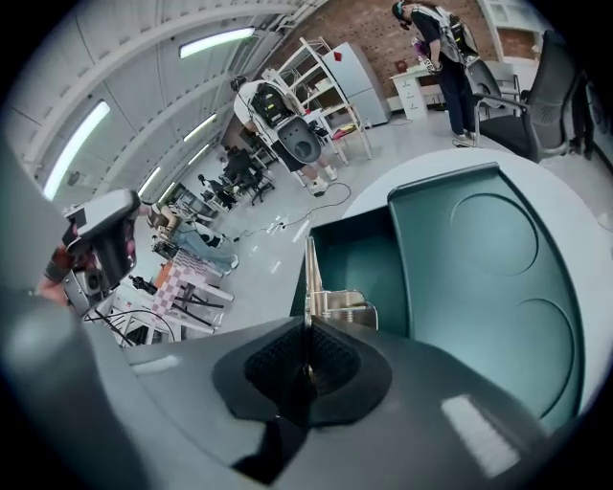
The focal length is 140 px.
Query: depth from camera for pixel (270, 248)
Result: 66.0 inches.
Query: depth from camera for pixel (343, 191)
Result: 57.2 inches.
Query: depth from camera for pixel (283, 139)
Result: 44.8 inches.
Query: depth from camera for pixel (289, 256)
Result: 54.2 inches.
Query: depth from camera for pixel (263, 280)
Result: 55.6 inches.
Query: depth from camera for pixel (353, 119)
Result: 46.7 inches.
